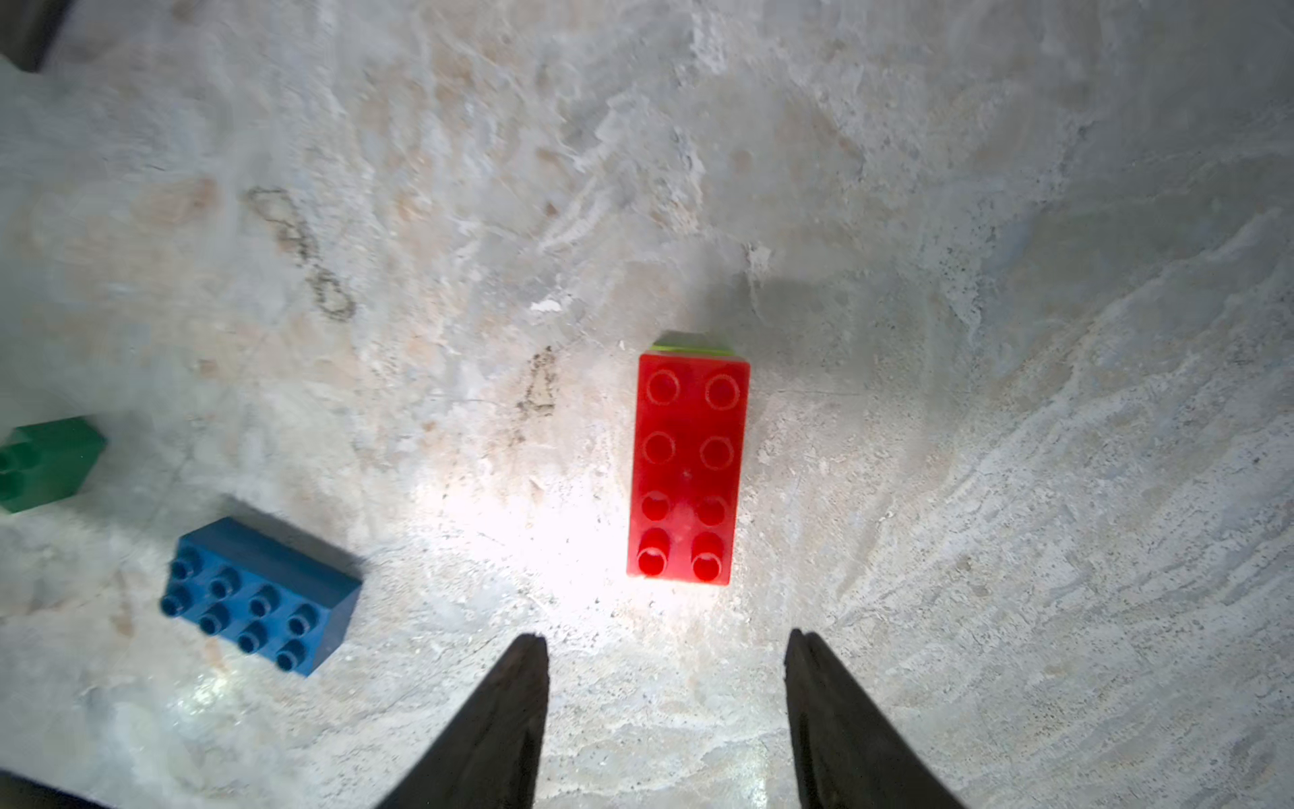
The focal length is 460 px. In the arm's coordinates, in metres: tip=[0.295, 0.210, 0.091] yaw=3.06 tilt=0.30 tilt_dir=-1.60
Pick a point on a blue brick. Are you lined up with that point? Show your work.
Blue brick: at (253, 591)
Going straight down, the gripper lands at: (659, 557)
Error right in the image ≈ -0.157 m
Error up in the image ≈ -0.032 m
Image right, in the arm's axes = (cos(yaw), sin(yaw)) = (cos(3.06), sin(3.06)) = (-0.997, 0.082)
Image up, in the arm's axes = (-sin(yaw), cos(yaw)) = (-0.082, -0.997)
Move = error right * image right + error up * image up = -0.157 * (-0.997, 0.082) + (-0.032) * (-0.082, -0.997) = (0.159, 0.019) m
New position = tip + move = (0.295, 0.210) + (0.159, 0.019) = (0.454, 0.229) m
Length of the move = sqrt(0.159^2 + 0.019^2) = 0.160 m
Lined up (within 0.02 m)? 0.160 >= 0.02, so no
